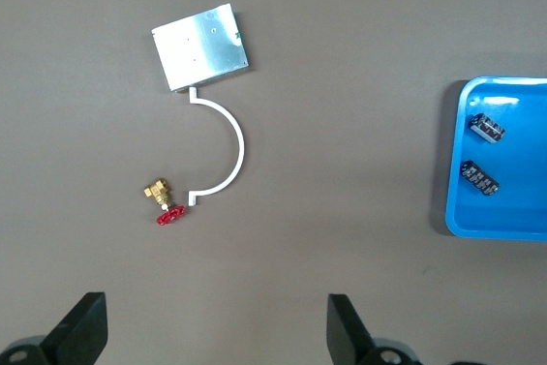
I'd like to know the width of the silver metal plate near 199,46. Give it in centimeters. Tell me briefly.
Answer: In reality, the silver metal plate near 199,46 is 12.9 cm wide.
If I'm looking through this camera, how far away is the brass fitting (centimeters)? Tell me briefly.
Answer: The brass fitting sits 63.8 cm from the camera.
